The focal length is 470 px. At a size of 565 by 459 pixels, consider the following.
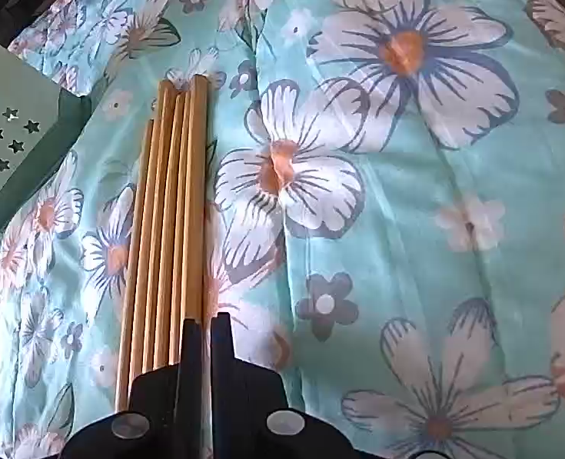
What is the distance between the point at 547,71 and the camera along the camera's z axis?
0.12 meters

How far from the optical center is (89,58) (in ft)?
1.01

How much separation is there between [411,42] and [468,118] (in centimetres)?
3.4

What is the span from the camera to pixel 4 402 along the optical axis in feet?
0.70

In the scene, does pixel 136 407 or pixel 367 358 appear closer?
pixel 136 407

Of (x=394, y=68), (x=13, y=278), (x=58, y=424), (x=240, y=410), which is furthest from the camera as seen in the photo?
(x=13, y=278)

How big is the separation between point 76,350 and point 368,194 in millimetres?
146

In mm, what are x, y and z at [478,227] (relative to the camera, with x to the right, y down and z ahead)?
(48, 0, 108)

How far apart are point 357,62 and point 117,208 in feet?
0.41

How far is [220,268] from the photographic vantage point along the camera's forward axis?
0.15 metres

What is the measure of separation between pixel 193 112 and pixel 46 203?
117 millimetres

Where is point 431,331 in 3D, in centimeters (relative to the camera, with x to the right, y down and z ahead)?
(3.4, 2.3, 10.3)

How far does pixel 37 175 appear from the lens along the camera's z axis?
0.28 m

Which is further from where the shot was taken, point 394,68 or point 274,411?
point 394,68

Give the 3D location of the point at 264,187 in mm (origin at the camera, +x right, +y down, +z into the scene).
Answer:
(-6, -13, 153)

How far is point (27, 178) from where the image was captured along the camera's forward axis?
0.28 m

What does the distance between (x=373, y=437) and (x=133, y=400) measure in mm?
55

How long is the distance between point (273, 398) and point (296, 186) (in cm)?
7.2

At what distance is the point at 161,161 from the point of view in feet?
0.63

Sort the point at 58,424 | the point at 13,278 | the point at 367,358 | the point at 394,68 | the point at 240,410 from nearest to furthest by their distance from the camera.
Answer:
the point at 240,410 < the point at 367,358 < the point at 394,68 < the point at 58,424 < the point at 13,278

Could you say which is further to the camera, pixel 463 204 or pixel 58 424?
pixel 58 424

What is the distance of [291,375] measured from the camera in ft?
0.40

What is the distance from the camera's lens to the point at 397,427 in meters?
0.10
